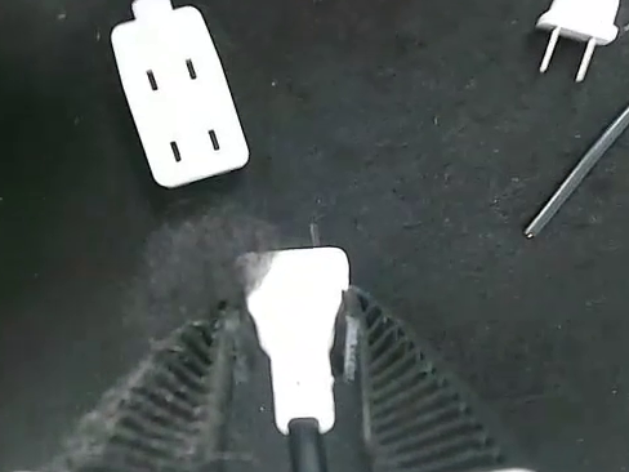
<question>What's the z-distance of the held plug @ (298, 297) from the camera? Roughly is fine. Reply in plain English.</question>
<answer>The camera is separated from the held plug @ (298, 297) by 12 cm.</answer>
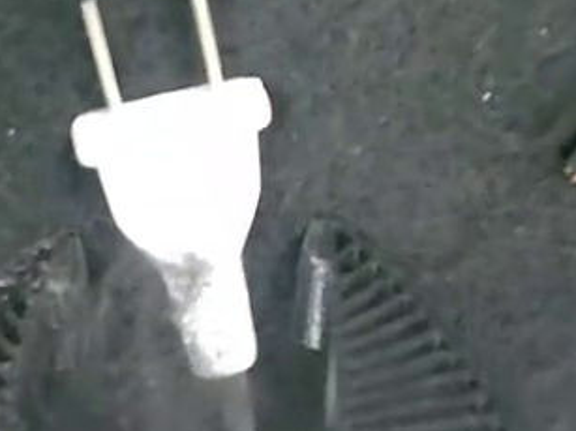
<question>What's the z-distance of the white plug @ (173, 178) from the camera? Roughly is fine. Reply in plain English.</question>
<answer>The camera is separated from the white plug @ (173, 178) by 11 cm.</answer>
